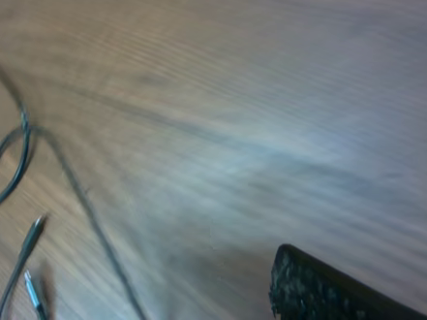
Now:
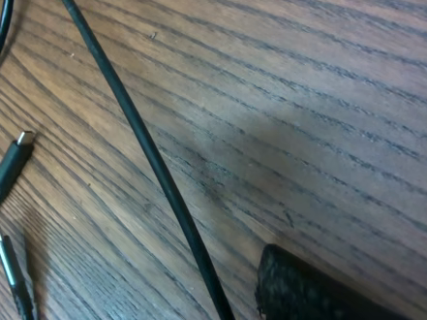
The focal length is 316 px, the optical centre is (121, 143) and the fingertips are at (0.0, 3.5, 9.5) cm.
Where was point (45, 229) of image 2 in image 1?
[53, 273]
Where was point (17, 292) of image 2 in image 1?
[37, 310]
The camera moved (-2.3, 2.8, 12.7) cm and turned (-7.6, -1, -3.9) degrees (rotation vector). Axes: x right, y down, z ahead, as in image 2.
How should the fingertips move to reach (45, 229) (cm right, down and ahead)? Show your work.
Same point in image 1: (53, 273)
Lens distortion: small, but there's too little parallax to triangulate reliably
Depth by eye ≈ 15.0 cm
Right of the camera = (x − centre x) × depth / focal length = (45 − 121) × 15.0 / 316 = -3.6 cm
Down from the camera = (y − centre y) × depth / focal length = (229 − 143) × 15.0 / 316 = 4.1 cm
Offset = (right, down, depth) − fingertips = (-3.6, 4.1, 15.0) − (0.0, 3.5, 9.5) = (-3.6, 0.6, 5.5) cm
Between the fingers? no
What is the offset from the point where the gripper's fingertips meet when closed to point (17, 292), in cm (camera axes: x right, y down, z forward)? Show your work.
Same point in image 1: (37, 310)
Lens distortion: small
Without the rotation = (37, 310) rotated by (7.6, 1, 3.9) degrees = (38, 254)
Disparity in y = 254 − 292 = -38 px
Pixels from centre = 254 − 143 = 111 px
Depth = (focal length × move down − pixels from centre × move ahead) / disparity = (316 × 2.8 − 111 × 12.7) / (-38) = (884.8 − 1409.7) / (-38) = -524.9 / (-38) = 13.8 cm
Right of the camera = (x − centre x) × depth / focal length = (17 − 121) × 13.8 / 316 = -4.5 cm
Down from the camera = (y − centre y) × depth / focal length = (292 − 143) × 13.8 / 316 = 6.5 cm
Offset = (right, down, depth) − fingertips = (-4.5, 6.5, 13.8) − (0.0, 3.5, 9.5) = (-4.5, 3.0, 4.3) cm
Between the fingers? no
